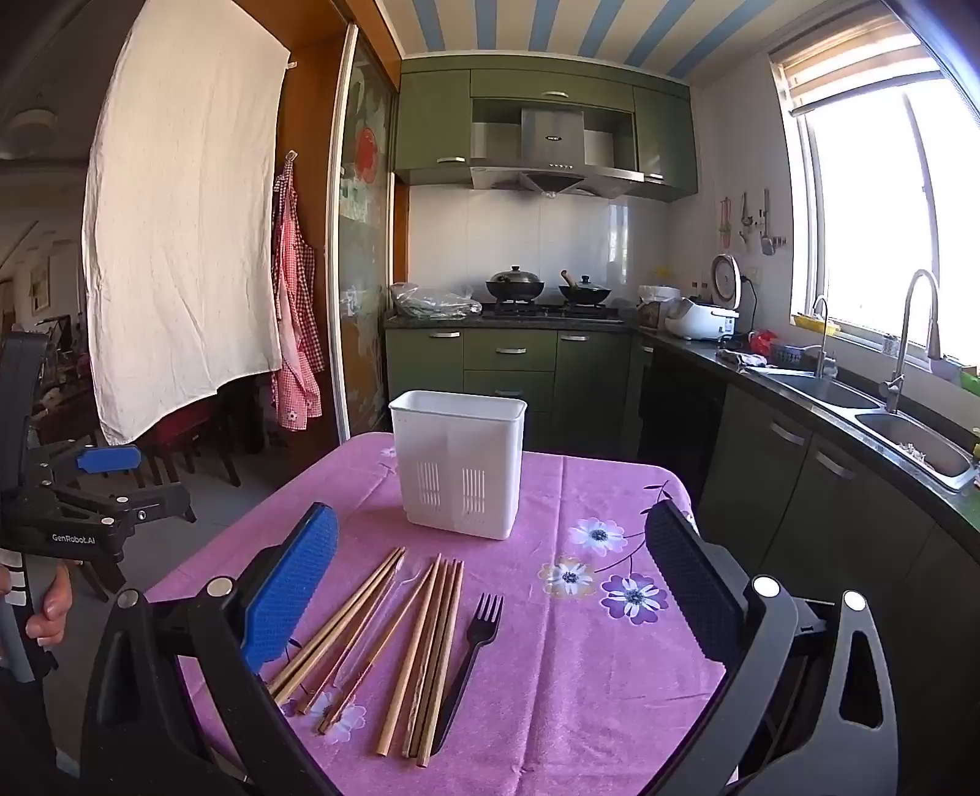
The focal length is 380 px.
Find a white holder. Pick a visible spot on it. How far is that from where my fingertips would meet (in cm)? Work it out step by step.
Where the fingertips would meet: at (489, 508), depth ≈ 12.9 cm
White holder: at (460, 466), depth ≈ 39.9 cm
Ahead = object depth - fingertip depth = 39.9 - 12.9 = 27.0 cm
Right of the fingertips ≈ -2.9 cm
Down from the fingertips ≈ 3.0 cm
Total distance = √(ahead² + right² + down²) = √(27.0² + (-2.9)² + 3.0²) = 27.3 cm
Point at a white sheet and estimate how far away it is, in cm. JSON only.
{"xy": [184, 245], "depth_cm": 76.2}
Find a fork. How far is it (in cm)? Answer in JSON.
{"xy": [475, 641], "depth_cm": 28.6}
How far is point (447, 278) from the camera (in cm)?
228.0
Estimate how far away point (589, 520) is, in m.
0.460
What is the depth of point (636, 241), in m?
2.190
